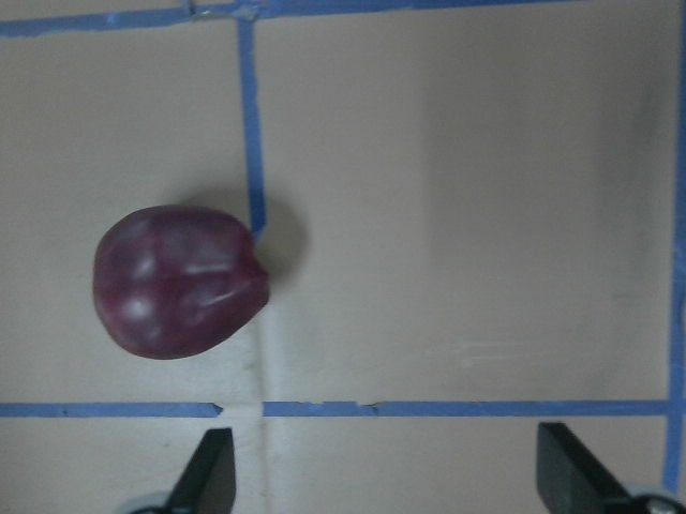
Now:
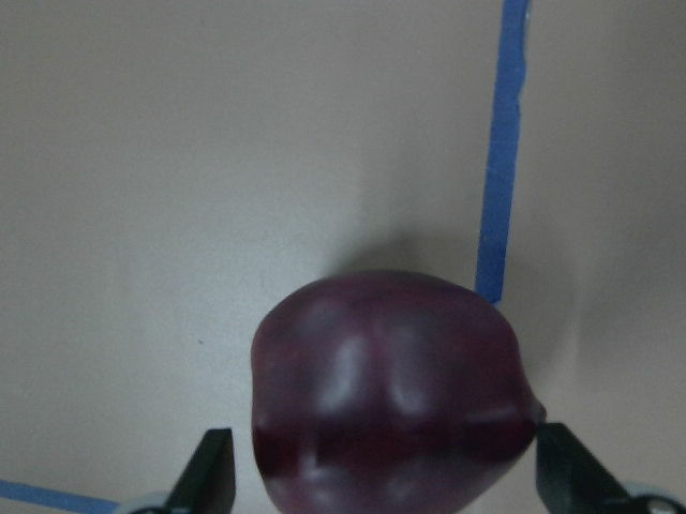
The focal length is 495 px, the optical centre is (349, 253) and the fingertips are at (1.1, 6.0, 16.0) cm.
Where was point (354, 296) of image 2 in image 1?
[149, 216]
